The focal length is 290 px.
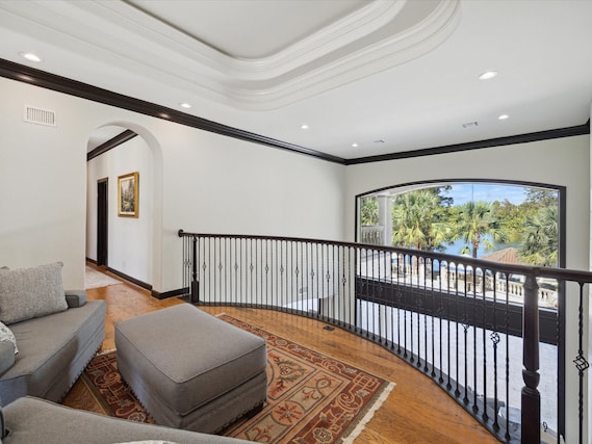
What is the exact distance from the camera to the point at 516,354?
20.4ft

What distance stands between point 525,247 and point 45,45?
8.68 metres

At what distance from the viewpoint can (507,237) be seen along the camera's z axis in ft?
23.5

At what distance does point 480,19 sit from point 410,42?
0.58 metres

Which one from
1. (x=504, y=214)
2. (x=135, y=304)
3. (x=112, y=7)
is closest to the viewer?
(x=112, y=7)

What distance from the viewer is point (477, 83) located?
312 centimetres

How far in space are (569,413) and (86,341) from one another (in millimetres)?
6215

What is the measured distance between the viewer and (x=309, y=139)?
5566 millimetres

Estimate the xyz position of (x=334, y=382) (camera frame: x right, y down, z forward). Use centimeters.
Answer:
(30, 124, 227)

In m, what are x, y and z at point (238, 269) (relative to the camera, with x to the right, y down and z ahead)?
(-1.02, 0.85, 5.23)

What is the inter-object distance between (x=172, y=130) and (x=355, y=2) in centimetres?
296

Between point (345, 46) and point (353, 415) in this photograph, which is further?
point (345, 46)

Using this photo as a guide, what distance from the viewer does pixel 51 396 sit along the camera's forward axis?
5.74ft

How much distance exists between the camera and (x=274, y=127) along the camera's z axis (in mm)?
4802

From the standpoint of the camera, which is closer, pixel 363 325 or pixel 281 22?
pixel 281 22

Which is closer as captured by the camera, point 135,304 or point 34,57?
point 34,57

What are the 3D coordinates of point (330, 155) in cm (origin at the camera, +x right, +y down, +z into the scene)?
(81, -157, 689)

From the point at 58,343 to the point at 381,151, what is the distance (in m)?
6.07

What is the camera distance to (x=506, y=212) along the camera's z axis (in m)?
7.04

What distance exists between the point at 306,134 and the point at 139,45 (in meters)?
2.95

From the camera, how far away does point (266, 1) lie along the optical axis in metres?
2.42

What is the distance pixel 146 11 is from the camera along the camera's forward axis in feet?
8.32

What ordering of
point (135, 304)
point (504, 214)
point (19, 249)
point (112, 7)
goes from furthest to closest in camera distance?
point (504, 214) > point (135, 304) > point (19, 249) > point (112, 7)
